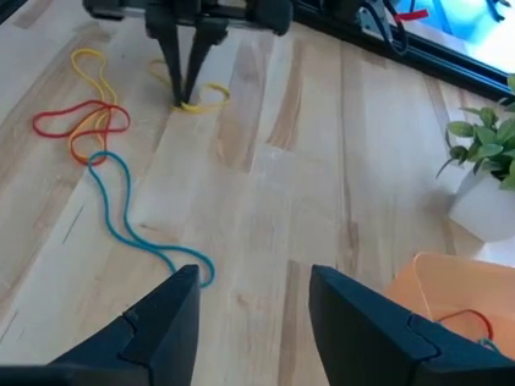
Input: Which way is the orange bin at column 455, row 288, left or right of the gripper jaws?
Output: right
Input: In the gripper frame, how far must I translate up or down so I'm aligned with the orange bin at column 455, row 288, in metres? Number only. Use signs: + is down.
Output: 0.110
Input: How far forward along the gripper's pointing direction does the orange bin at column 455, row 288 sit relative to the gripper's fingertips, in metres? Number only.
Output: 0.183
